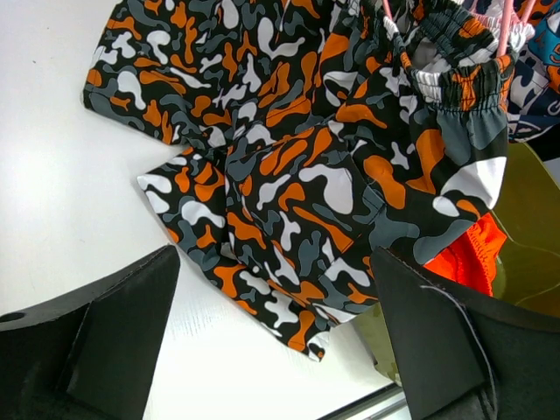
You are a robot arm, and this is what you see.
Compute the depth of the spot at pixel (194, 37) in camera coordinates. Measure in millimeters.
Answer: Its depth is about 549 millimeters.
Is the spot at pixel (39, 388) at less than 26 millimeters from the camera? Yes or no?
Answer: no
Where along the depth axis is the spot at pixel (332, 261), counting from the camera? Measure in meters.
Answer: Depth: 0.298 meters.
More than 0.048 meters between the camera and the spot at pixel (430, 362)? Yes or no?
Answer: yes
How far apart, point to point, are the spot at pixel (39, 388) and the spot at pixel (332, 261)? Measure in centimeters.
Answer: That's roughly 25.1 centimeters.
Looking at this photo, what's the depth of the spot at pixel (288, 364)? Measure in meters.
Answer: The depth is 0.424 meters.
